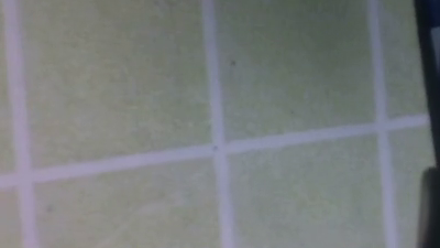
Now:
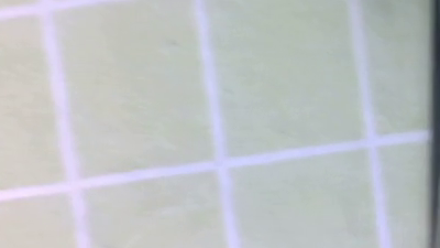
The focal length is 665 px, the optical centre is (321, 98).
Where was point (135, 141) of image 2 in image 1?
[114, 120]
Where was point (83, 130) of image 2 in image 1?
[43, 105]
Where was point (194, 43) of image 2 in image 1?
[194, 5]
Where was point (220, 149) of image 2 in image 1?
[219, 131]
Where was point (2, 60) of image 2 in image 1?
out of view
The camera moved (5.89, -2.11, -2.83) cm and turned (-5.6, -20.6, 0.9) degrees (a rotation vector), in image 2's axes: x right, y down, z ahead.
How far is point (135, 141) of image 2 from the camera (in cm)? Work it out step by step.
Match in image 1: (114, 120)
Lens distortion: small
Without the rotation = (114, 120) rotated by (5.6, 20.6, -0.9) degrees = (359, 56)
Shift in x = 359 - 135 = 224 px
Pixels from centre = 359 - 321 = 38 px
Depth = (focal length * move right - pixels from centre * move ahead) / shift = (665 * 5.89 - 38 * (-2.83)) / 224 = (3916.85 - (-107.54)) / 224 = 4024.39 / 224 = 18.0 cm
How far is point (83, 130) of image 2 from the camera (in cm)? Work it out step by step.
Match in image 1: (43, 105)
Lens distortion: small
Without the rotation = (43, 105) rotated by (5.6, 20.6, -0.9) degrees = (296, 43)
Shift in x = 296 - 83 = 213 px
Pixels from centre = 296 - 321 = -25 px
Depth = (focal length * move right - pixels from centre * move ahead) / shift = (665 * 5.89 - (-25) * (-2.83)) / 213 = (3916.85 - 70.75) / 213 = 3846.1 / 213 = 18.1 cm
